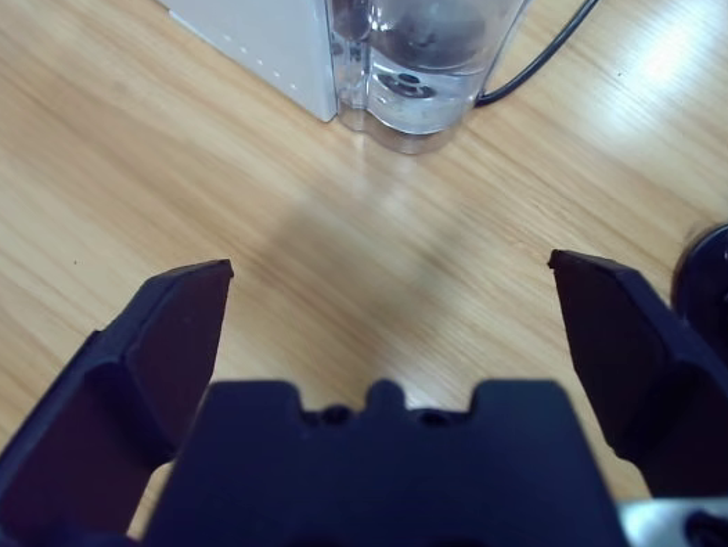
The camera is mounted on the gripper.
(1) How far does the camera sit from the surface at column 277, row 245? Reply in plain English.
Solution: The surface at column 277, row 245 sits about 245 millimetres away.
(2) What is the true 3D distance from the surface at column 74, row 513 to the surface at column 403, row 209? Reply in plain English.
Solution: Best guess: 213 millimetres.
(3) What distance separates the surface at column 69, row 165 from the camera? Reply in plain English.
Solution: About 252 millimetres.
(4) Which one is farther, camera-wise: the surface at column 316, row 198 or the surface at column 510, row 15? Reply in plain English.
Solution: The surface at column 316, row 198.
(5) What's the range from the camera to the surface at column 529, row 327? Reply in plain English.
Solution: It's about 239 millimetres away.
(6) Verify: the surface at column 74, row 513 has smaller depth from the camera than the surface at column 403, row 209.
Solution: yes
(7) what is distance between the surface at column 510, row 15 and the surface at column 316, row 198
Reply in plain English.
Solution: 136 millimetres
